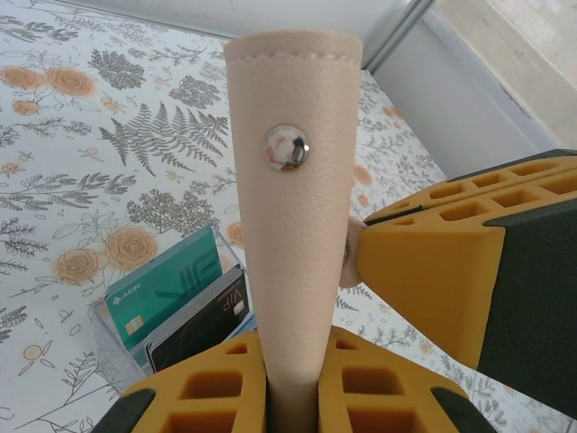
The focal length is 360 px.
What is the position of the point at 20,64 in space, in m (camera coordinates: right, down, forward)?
(-0.252, -0.145, 0.335)

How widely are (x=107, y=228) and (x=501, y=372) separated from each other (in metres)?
0.290

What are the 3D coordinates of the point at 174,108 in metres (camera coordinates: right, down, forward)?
(-0.128, -0.126, 0.412)

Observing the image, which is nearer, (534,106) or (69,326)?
(69,326)

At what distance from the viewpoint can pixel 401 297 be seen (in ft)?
0.308

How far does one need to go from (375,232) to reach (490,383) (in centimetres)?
45.4

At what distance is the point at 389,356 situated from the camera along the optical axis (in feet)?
0.242

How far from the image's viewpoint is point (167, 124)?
1.289 feet

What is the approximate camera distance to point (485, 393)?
1.373 ft

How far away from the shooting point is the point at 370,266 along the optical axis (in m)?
0.101

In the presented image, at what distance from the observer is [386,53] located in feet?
2.655

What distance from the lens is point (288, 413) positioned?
0.066 metres

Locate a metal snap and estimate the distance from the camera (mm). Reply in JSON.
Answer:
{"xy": [287, 146], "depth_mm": 49}

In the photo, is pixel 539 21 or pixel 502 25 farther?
pixel 502 25

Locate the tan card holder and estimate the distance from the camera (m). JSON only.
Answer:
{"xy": [288, 207], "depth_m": 0.052}

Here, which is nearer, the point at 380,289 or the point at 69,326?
the point at 380,289

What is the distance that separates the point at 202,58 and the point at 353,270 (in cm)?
47.8

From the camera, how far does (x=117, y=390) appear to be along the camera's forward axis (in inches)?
9.29

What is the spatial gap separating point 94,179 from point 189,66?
0.772ft
